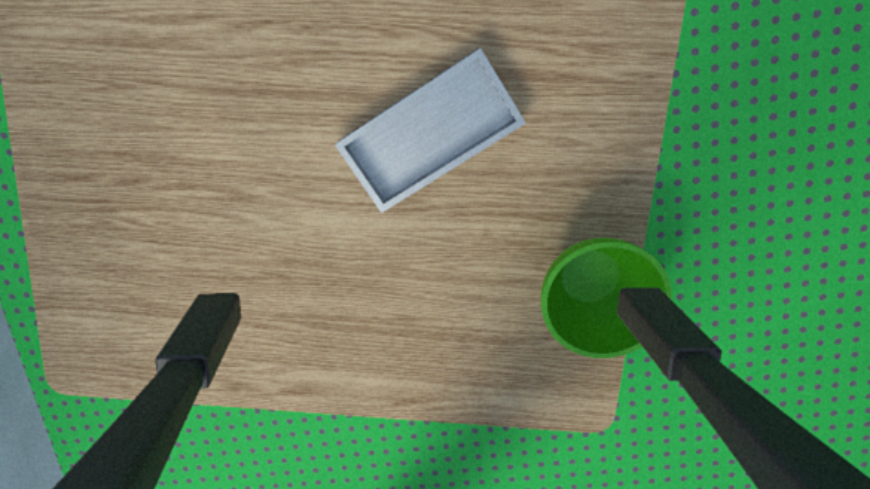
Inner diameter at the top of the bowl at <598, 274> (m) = 0.075
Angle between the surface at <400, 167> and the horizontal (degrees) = 0
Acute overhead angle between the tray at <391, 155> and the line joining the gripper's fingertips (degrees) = 33
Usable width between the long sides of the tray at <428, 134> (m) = 0.047
